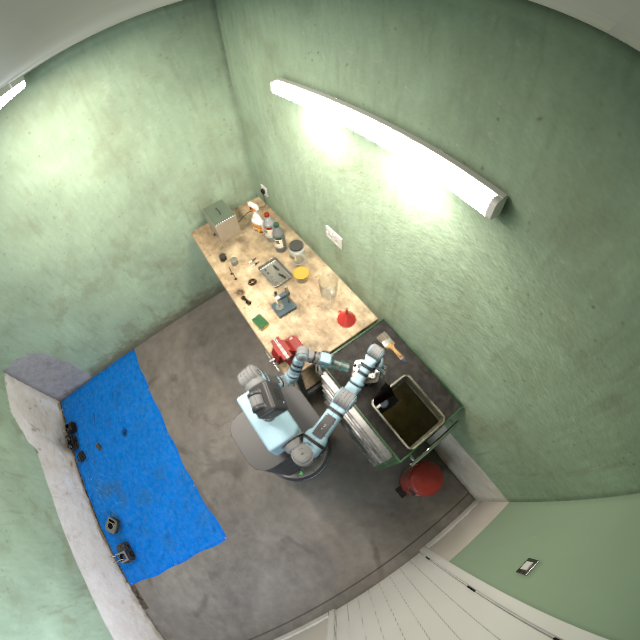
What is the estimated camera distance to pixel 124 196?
180.2 cm

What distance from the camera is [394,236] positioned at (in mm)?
1300

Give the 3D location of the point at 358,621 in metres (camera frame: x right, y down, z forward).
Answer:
(0.238, 1.860, 1.335)

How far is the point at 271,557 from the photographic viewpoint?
1.949 metres

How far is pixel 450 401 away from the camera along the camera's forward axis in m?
1.564

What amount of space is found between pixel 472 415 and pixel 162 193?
245.7 cm

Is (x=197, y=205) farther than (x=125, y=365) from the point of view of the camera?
No

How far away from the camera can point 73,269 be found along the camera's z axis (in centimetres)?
188.1

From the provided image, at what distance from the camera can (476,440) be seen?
63.11 inches

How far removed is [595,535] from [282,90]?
88.21 inches

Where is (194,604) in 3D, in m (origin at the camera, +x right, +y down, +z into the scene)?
(-1.015, 2.302, 1.709)

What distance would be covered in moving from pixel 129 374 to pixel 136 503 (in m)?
1.255

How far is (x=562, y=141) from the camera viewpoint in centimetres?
48.7

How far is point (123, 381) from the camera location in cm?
271.5

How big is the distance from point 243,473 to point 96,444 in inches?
61.00

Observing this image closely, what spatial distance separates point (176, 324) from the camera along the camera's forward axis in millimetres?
3007

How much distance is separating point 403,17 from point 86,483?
12.451ft

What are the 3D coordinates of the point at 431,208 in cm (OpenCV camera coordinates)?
(38.6, -38.6, 101.3)

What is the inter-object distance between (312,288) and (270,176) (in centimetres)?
86.4

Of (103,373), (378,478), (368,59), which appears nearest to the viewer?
(368,59)

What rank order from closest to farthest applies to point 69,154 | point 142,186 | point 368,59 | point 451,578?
point 368,59
point 451,578
point 69,154
point 142,186

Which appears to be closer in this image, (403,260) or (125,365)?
(403,260)

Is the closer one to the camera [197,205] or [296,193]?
[296,193]
